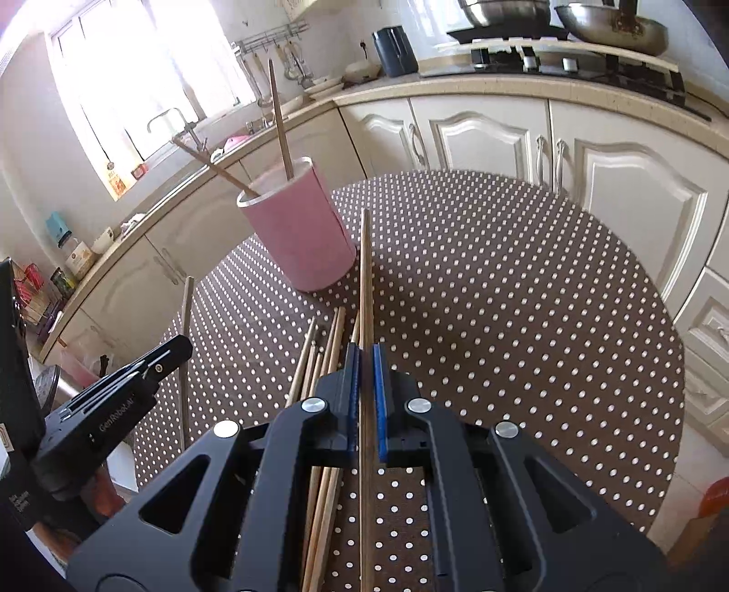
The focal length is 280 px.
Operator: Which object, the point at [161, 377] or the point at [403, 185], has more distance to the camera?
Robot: the point at [403, 185]
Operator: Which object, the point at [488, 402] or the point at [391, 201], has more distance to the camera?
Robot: the point at [391, 201]
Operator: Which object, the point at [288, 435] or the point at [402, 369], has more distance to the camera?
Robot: the point at [402, 369]
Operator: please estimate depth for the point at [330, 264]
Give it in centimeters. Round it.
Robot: approximately 27 cm
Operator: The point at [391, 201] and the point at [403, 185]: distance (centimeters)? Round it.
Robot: approximately 4 cm
